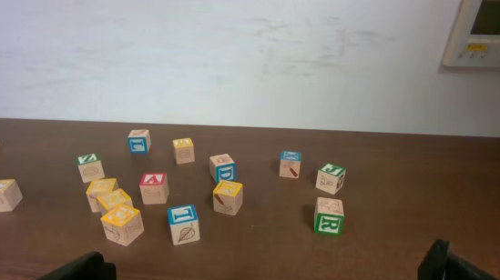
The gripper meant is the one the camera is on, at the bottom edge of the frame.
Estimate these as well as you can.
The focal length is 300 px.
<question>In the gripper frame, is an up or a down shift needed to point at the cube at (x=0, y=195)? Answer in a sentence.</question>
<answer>In the end effector's frame, pointing straight at the cube at (x=0, y=195) requires the gripper to move down.</answer>
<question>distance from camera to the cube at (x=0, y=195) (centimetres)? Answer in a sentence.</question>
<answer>The cube at (x=0, y=195) appears at a camera distance of 36.2 centimetres.</answer>
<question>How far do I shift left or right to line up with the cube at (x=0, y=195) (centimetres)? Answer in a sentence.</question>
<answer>The off-center distance of the cube at (x=0, y=195) from the gripper centerline is 31.2 centimetres to the left.</answer>
